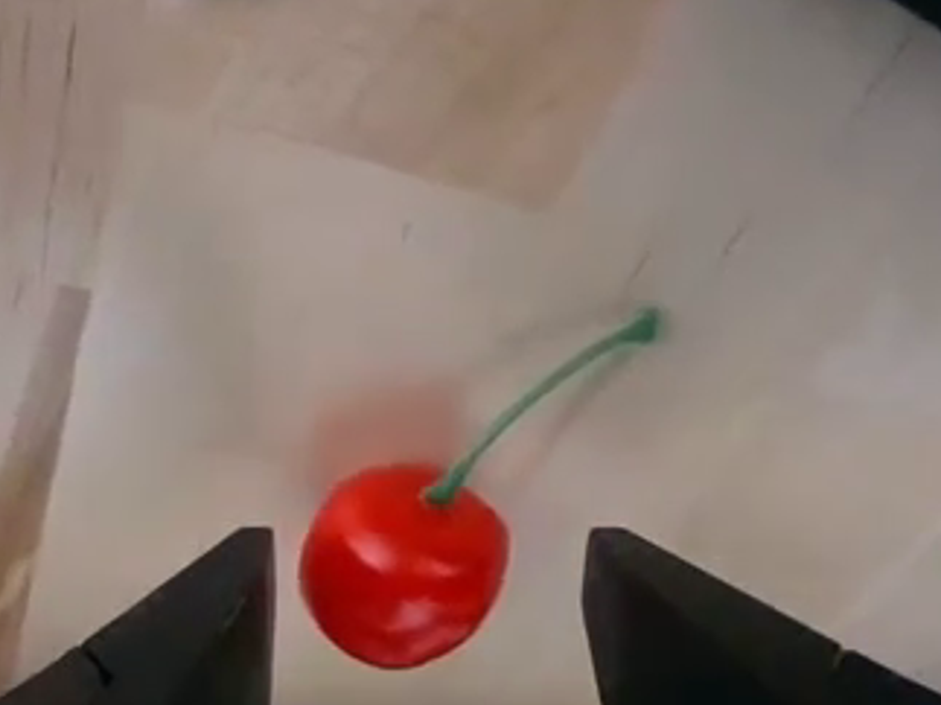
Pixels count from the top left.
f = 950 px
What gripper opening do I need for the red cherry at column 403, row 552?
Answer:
Somewhere near 0.9 inches.
